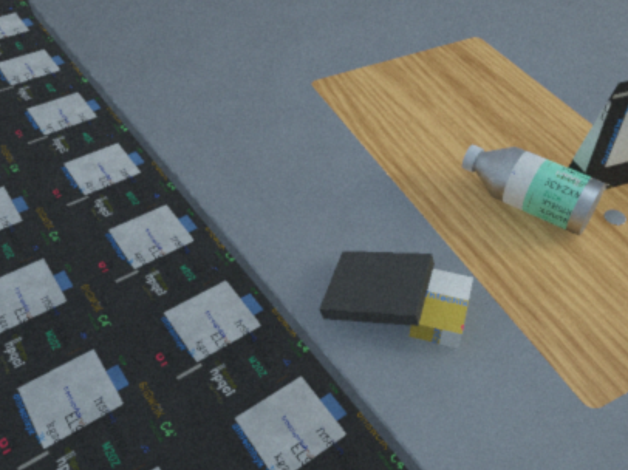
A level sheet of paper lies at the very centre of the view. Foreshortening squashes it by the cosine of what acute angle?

43°

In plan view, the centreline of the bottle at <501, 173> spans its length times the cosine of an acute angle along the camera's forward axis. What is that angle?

51°

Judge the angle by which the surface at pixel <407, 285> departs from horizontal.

16°

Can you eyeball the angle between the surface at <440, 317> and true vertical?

90°

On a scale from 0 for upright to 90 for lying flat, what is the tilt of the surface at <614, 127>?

0°

